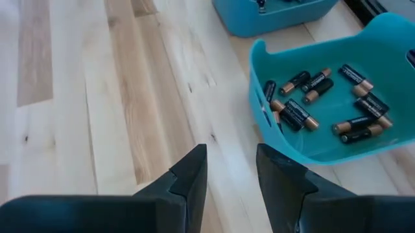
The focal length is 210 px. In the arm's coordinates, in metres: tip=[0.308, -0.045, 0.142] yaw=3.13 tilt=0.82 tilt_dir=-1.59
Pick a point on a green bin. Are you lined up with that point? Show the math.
Green bin: pixel (325, 148)
Where the gripper would land if lowered vertically: (217, 192)
Gap right in the image ≈ 0.131 m
Gap up in the image ≈ 0.050 m
Image right, in the arm's axes = (cos(yaw), sin(yaw)) = (cos(3.13), sin(3.13)) = (-1.000, 0.012)
Image up, in the arm's axes = (-sin(yaw), cos(yaw)) = (-0.012, -1.000)
Move = gap right × image right + gap up × image up = 0.131 × (-1.000, 0.012) + 0.050 × (-0.012, -1.000) = (-0.132, -0.048) m
Goal = tip + move = (0.308, -0.045) + (-0.132, -0.048) = (0.176, -0.093) m
Length of the move = √((-0.132)² + (-0.048)²) = 0.140 m
Lined up (within 0.02 m)? 0.140 ≥ 0.02, so no
